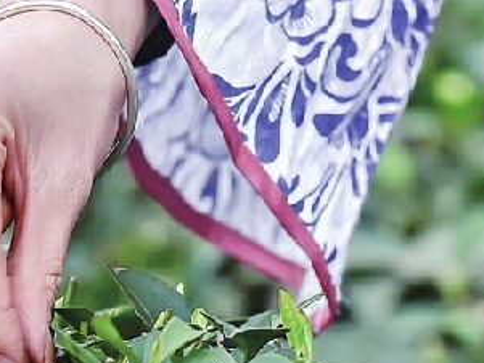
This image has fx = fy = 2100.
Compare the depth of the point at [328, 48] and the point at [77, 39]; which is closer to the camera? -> When the point at [328, 48] and the point at [77, 39] are compared by distance to the camera, the closer is the point at [77, 39].
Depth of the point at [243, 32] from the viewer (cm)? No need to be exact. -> From the lens, the point at [243, 32] is about 81 cm away.
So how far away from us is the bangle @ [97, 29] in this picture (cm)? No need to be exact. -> In camera coordinates, the bangle @ [97, 29] has a depth of 74 cm.
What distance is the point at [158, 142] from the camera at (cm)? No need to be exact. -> The distance from the camera to the point at [158, 142] comes out to 89 cm.
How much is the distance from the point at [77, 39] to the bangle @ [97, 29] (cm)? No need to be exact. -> The point at [77, 39] and the bangle @ [97, 29] sit about 1 cm from each other.
